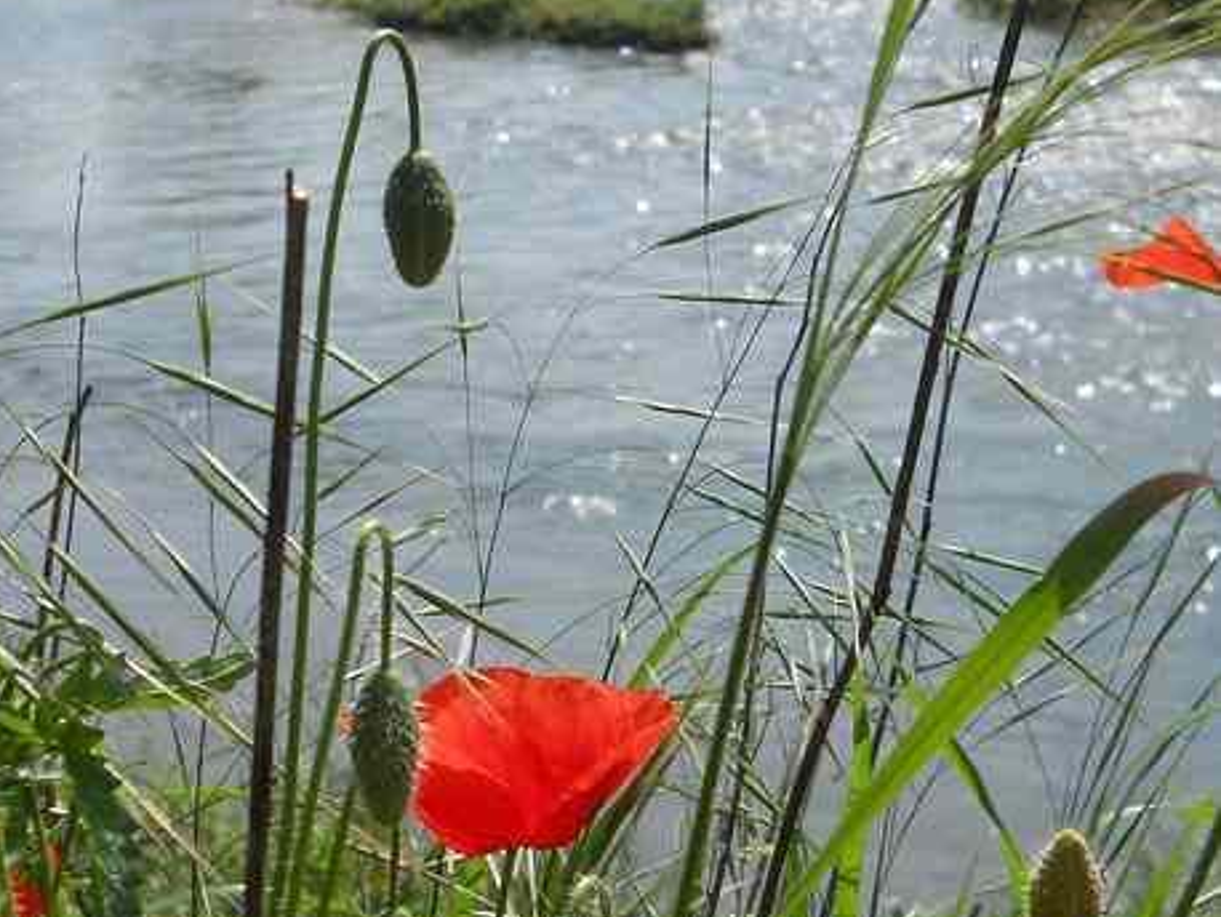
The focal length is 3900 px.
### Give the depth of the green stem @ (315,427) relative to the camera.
approximately 63.2 centimeters

